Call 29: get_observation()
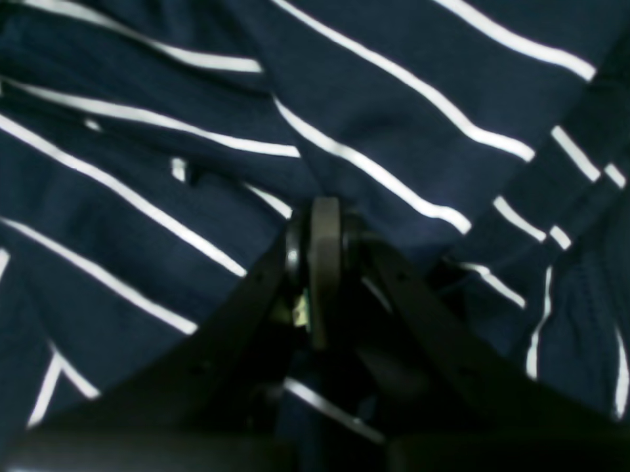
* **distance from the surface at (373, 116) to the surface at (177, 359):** 3.3 inches
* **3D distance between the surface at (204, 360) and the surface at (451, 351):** 1.7 inches
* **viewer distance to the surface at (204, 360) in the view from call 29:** 2.4 inches
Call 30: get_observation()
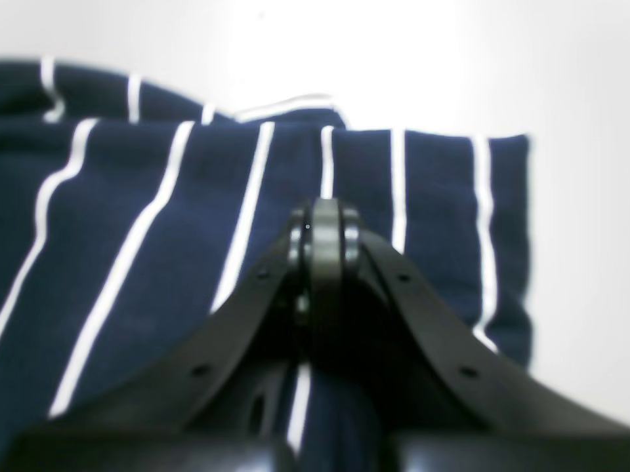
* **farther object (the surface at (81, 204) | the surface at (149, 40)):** the surface at (149, 40)
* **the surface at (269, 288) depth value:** 3.2 inches
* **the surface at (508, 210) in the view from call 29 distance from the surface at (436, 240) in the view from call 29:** 1.2 inches
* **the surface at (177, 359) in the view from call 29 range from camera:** 2.4 inches
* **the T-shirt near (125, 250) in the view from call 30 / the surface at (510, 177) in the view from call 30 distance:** 6.1 inches
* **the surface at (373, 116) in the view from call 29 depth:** 4.2 inches
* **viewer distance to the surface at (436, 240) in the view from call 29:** 4.2 inches
